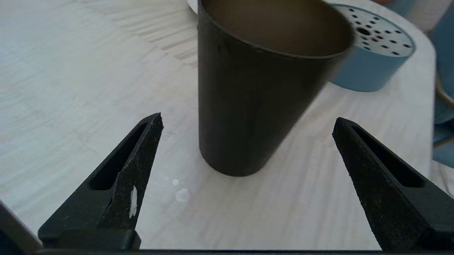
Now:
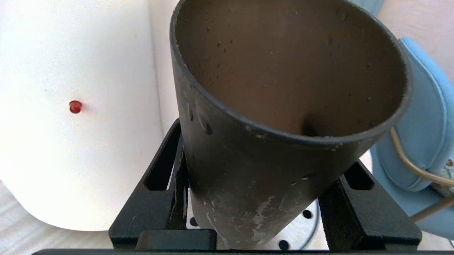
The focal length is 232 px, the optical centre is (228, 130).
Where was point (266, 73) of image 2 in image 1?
out of view
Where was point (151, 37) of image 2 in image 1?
out of view
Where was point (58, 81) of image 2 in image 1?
out of view
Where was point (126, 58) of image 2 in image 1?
out of view
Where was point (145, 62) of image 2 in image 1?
out of view
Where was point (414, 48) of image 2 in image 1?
out of view
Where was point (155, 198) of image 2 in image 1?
on the gripper
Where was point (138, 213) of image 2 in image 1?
on the gripper
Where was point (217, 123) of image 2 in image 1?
on the gripper
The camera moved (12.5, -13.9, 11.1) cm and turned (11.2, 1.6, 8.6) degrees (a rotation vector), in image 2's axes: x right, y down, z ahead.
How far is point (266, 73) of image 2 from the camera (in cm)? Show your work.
Match in image 1: out of view, so can't triangulate
Estimated depth ≈ 15.2 cm
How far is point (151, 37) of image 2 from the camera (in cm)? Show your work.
Match in image 1: out of view, so can't triangulate
Estimated depth ≈ 13.1 cm
